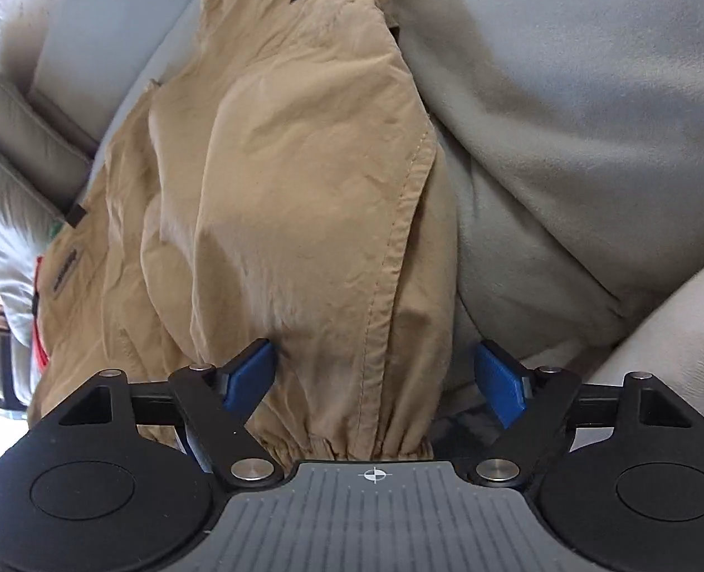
Estimate the camera's range to pixel column 82, row 238.
38.0 cm

what is distance of pixel column 554, row 301 to the camera
13.7 cm

Checking: how far is pixel column 34, row 154 from my camera right now?
77.2 cm

How far is pixel column 542, row 394 from where the picture was taken?
8.0 cm

What's the camera depth reading for pixel column 469, row 298?
15.1 cm

